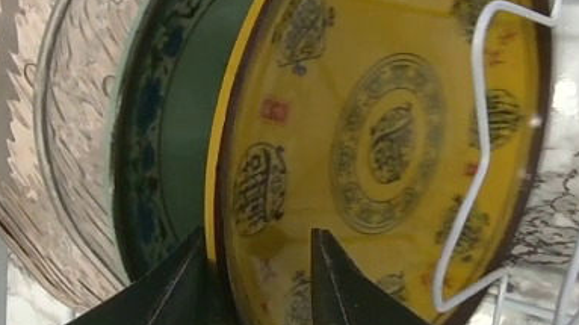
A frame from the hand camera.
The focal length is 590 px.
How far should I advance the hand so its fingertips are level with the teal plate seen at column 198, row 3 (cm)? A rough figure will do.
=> Estimated 4 cm.
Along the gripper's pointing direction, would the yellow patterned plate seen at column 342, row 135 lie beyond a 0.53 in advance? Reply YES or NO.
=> YES
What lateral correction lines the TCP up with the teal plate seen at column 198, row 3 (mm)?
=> 16 mm left, approximately.
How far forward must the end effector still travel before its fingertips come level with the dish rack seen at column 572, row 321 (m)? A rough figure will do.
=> About 0.02 m, forward only.
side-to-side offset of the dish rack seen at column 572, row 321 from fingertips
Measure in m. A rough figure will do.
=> Something like 0.11 m right.
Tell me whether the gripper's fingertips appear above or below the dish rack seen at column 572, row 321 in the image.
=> In the image, the gripper's fingertips are above the dish rack seen at column 572, row 321.
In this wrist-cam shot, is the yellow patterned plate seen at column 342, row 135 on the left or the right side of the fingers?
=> Easy: right.
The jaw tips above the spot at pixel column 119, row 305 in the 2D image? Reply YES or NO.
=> YES.
